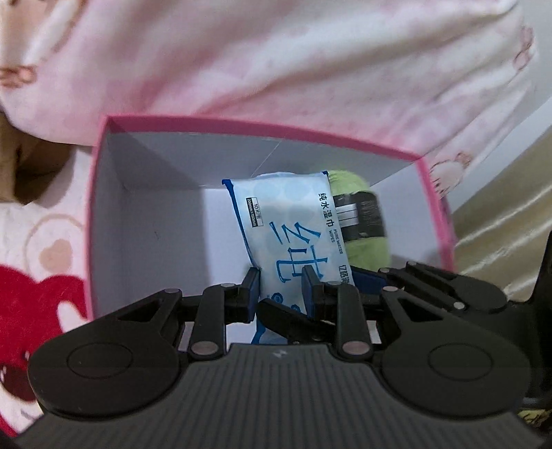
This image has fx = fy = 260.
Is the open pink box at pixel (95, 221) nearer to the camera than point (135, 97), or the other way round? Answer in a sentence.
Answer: It looks like the open pink box at pixel (95, 221) is nearer.
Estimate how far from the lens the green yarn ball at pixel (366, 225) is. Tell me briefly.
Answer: Roughly 208 millimetres.
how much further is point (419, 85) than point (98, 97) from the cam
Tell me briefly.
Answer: Roughly 63 millimetres farther from the camera.
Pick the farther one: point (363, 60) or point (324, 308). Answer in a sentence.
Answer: The farther one is point (363, 60).
